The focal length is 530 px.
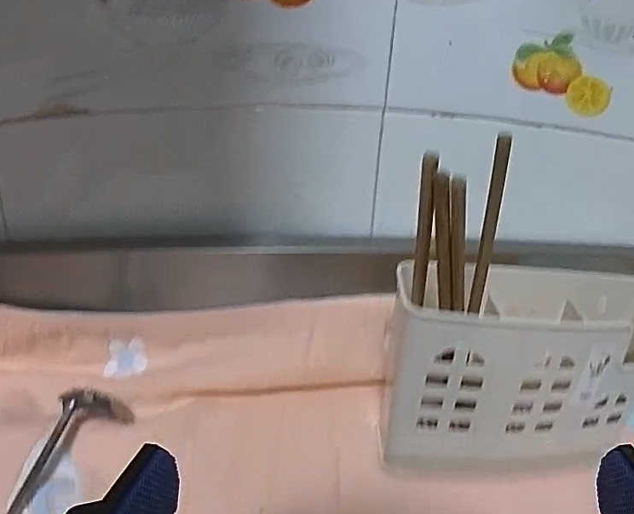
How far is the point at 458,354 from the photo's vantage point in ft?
0.98

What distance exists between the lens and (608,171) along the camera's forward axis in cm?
42.3

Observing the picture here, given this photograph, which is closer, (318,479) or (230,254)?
(318,479)

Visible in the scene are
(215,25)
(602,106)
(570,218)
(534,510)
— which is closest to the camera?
(534,510)

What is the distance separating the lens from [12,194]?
39.9 centimetres

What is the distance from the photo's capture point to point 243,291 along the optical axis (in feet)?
1.39

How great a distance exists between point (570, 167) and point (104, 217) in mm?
403

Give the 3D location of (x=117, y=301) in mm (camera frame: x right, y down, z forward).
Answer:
(-170, 35, 421)

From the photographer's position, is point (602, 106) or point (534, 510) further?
point (602, 106)

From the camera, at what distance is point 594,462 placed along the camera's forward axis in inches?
13.75

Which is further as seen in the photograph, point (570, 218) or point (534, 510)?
point (570, 218)

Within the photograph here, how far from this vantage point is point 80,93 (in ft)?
1.21

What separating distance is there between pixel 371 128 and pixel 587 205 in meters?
0.22

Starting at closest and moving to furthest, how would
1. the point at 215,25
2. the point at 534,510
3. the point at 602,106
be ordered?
1. the point at 534,510
2. the point at 215,25
3. the point at 602,106

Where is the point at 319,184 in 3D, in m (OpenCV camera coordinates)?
(0.001, -0.058, 0.419)

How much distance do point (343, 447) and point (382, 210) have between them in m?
0.19

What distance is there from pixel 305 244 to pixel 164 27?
205 mm

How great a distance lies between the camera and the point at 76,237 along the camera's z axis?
0.42 metres

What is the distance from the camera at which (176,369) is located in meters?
0.42

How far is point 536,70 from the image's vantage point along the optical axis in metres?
0.38

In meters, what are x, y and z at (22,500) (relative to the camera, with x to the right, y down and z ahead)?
(-0.206, 0.156, 0.287)

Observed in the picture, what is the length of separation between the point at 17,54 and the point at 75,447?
0.999 ft

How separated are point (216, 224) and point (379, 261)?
0.451ft
